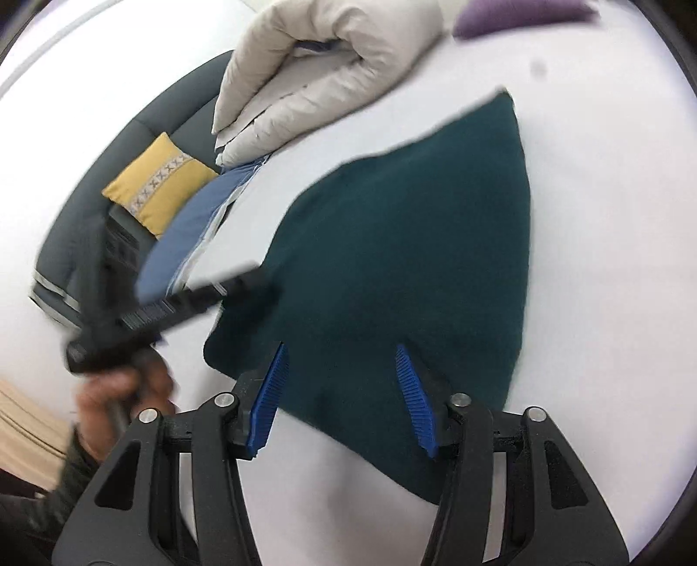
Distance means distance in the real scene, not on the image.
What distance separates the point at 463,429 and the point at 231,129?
1.063 m

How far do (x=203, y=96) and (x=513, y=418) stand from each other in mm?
1880

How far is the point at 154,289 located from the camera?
83.1cm

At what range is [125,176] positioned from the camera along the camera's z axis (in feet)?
2.968

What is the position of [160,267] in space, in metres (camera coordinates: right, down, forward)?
(-0.682, -0.082, 0.870)

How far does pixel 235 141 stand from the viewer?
80.2cm

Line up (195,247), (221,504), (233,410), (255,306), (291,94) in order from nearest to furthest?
(221,504) < (233,410) < (255,306) < (291,94) < (195,247)

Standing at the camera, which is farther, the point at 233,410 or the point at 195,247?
the point at 195,247

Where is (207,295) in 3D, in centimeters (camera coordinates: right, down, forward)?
(-10.7, 0.5, 20.2)

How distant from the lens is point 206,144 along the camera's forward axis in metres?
1.218

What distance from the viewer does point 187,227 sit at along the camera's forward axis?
35.90 inches

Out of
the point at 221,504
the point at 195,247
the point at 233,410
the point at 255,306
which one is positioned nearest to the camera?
the point at 221,504

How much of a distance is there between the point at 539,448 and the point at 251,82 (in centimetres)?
90.5

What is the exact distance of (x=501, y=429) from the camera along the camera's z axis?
0.201 ft

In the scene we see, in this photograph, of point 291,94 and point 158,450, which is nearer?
point 158,450

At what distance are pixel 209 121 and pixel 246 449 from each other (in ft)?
5.612

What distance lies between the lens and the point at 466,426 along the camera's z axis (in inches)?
2.38

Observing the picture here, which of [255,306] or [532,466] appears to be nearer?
[532,466]

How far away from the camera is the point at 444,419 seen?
2.64 inches

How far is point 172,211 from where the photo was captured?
1.056 m

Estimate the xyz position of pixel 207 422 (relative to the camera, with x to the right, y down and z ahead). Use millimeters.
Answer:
(-36, 37, 61)

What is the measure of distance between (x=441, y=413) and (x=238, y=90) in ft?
3.009

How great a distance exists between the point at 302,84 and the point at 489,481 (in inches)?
29.88
